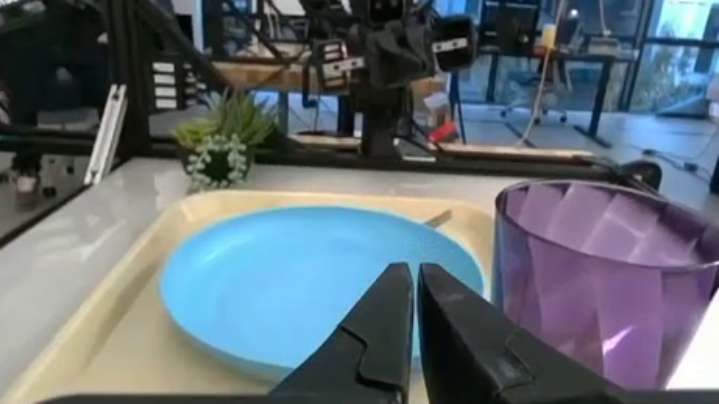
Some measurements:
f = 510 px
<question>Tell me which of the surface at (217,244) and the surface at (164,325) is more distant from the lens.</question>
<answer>My answer is the surface at (217,244).</answer>
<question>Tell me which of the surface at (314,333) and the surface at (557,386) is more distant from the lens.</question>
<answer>My answer is the surface at (314,333).</answer>
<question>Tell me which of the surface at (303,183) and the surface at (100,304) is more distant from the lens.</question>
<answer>My answer is the surface at (303,183).</answer>
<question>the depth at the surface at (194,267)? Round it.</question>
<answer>Roughly 44 cm.</answer>
